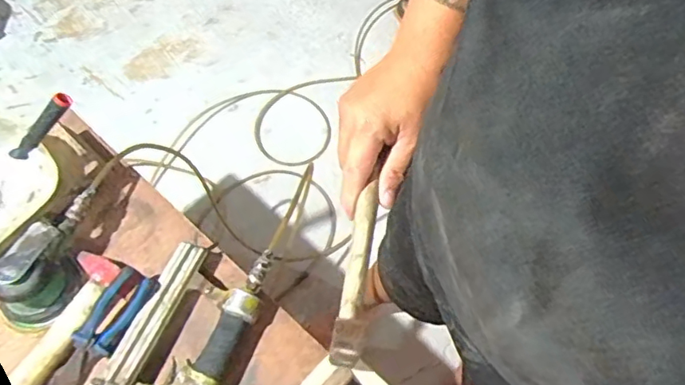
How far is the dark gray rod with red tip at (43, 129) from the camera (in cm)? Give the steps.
Edges: (67, 95), (16, 159)
Actual size ≈ 10.5 cm
Apparent size = √((67 - 16)² + (159 - 95)²) = 82 px
Focal length ≈ 540 px
Depth = focal length · actual size / apparent size = 540 · 10.5 / 82 = 69.1 cm
